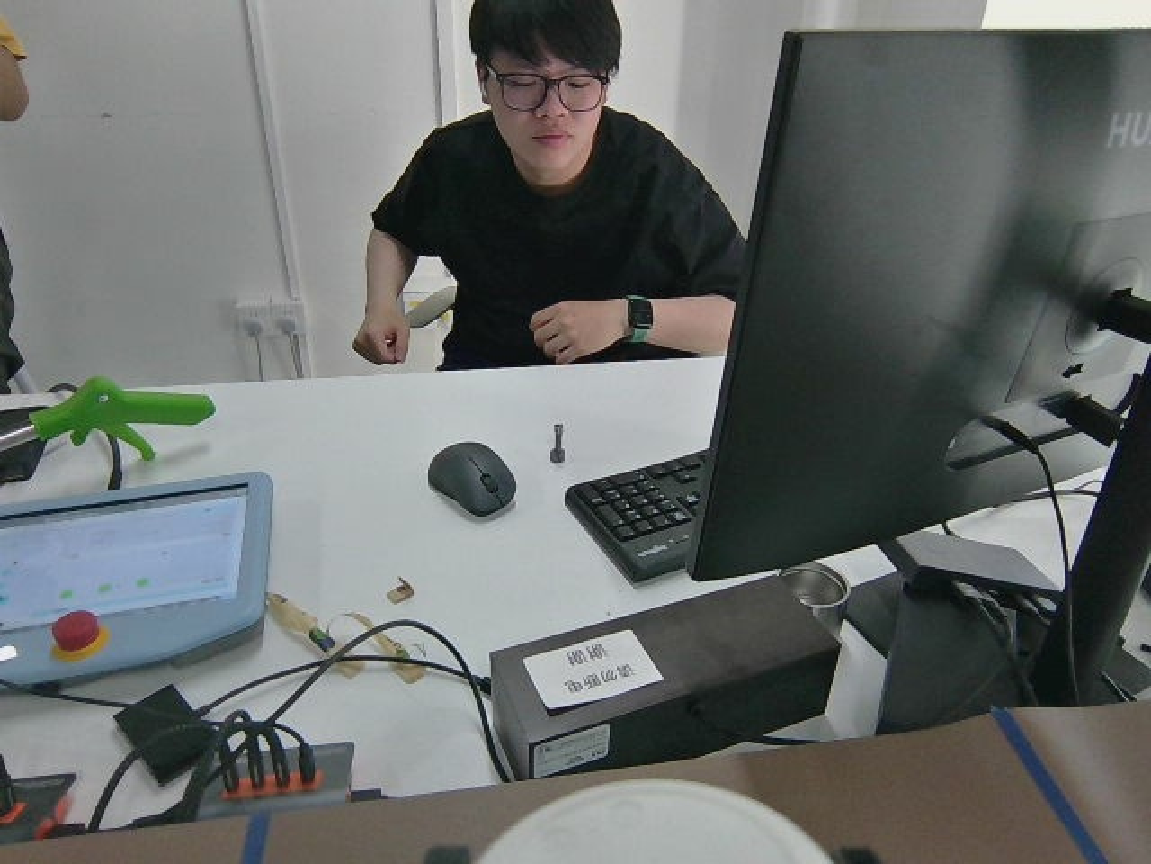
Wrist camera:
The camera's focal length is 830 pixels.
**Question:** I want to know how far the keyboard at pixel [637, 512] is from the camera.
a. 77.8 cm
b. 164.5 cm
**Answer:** a

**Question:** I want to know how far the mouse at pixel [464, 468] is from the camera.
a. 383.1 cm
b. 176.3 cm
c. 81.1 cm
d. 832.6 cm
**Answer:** c

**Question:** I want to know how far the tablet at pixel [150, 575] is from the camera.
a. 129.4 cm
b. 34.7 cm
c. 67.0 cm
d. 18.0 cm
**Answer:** c

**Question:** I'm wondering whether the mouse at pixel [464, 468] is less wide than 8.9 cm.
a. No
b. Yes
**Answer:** b

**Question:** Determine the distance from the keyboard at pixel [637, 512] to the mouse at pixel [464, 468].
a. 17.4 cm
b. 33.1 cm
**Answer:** a

